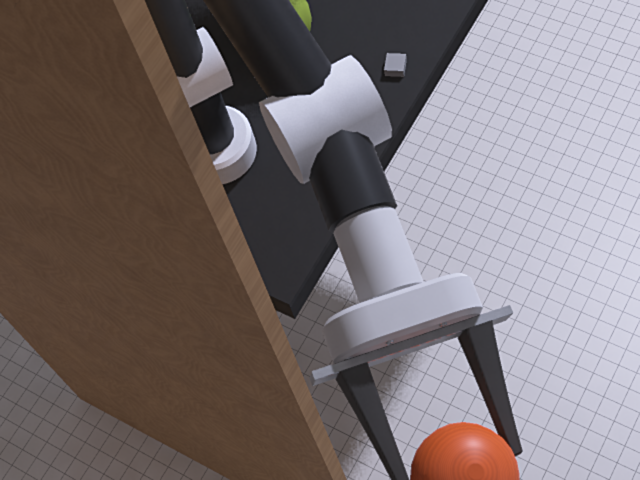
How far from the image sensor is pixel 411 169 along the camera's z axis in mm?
2046

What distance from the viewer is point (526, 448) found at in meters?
1.77

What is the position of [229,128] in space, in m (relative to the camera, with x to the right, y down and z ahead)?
(-0.088, -0.109, 1.099)

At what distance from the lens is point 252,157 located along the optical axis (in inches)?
44.50

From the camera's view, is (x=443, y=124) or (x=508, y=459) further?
(x=443, y=124)

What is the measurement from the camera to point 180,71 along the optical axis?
0.99 m

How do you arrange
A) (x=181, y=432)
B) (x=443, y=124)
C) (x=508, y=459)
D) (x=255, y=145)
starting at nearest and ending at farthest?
(x=508, y=459) → (x=255, y=145) → (x=181, y=432) → (x=443, y=124)

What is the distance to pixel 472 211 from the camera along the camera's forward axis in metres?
1.99

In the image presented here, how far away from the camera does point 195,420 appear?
1.53 metres

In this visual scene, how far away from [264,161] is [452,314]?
51.0 centimetres

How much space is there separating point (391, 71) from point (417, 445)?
32.18 inches

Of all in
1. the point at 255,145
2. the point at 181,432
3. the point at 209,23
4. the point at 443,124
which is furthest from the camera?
the point at 443,124

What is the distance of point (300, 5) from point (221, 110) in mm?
158

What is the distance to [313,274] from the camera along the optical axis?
107.8 centimetres

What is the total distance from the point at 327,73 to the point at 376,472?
3.889ft

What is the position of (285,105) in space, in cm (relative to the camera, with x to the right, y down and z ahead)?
(-2.1, -8.3, 69.7)

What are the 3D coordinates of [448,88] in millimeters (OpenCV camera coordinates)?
(241, -285, 2119)

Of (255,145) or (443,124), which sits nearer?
(255,145)

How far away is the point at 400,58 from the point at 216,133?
216mm

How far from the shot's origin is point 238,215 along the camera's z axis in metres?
1.11

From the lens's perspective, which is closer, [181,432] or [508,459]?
[508,459]

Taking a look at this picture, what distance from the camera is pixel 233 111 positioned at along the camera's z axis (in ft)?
3.71

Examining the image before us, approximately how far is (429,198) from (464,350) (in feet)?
4.37
